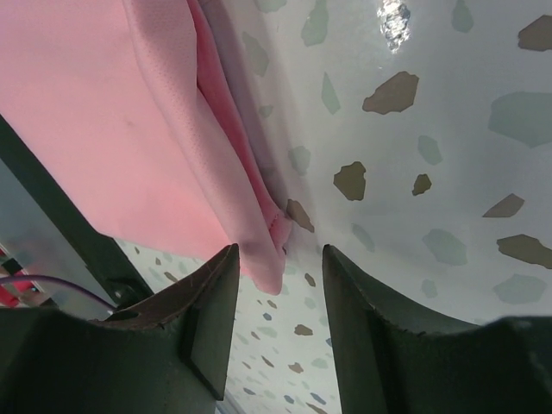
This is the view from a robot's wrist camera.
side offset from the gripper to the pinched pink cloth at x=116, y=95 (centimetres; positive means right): -7.8
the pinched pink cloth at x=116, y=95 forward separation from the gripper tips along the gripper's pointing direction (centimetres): 6.3
